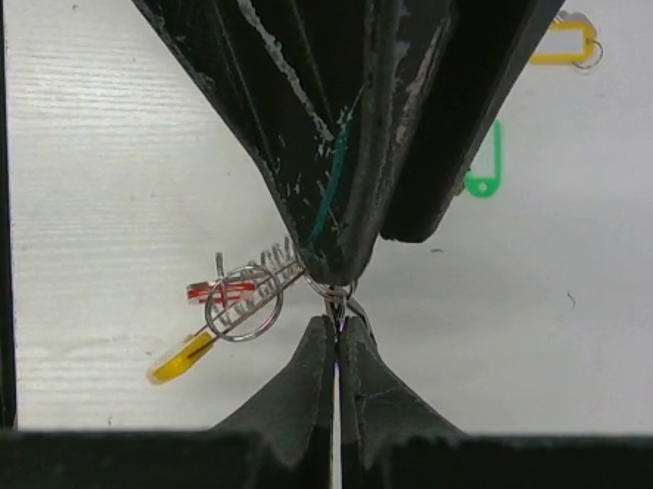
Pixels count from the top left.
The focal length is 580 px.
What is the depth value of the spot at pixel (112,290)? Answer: Approx. 29.6 cm.
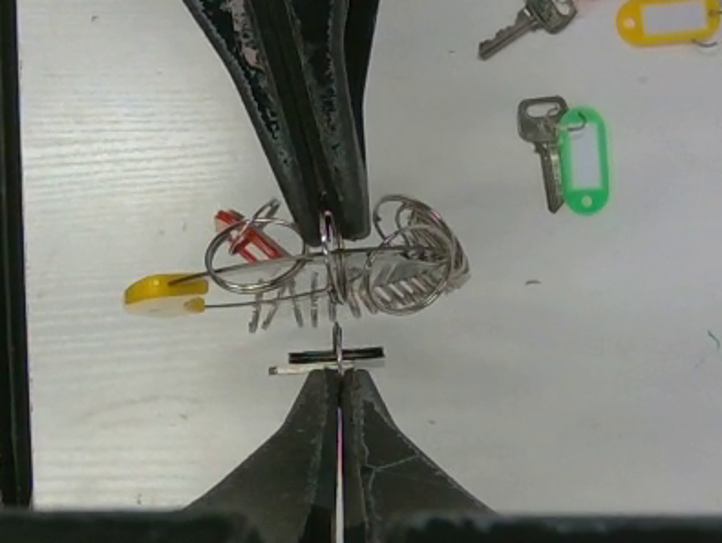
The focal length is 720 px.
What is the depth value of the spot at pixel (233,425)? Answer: Approx. 30.4 cm.
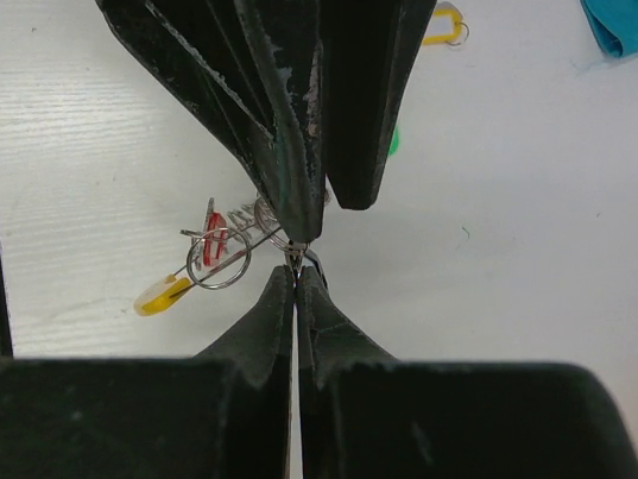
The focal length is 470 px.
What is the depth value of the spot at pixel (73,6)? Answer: Approx. 27.0 cm.
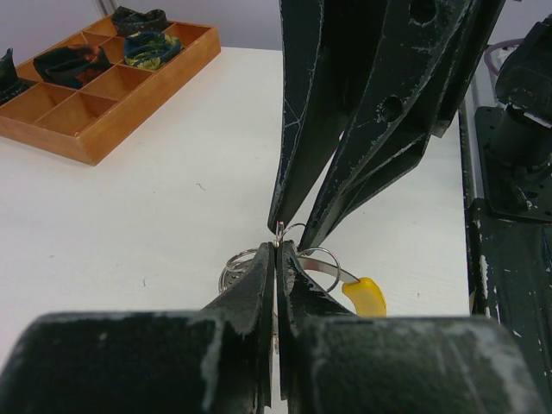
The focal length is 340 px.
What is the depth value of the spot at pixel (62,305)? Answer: Approx. 32.6 cm.
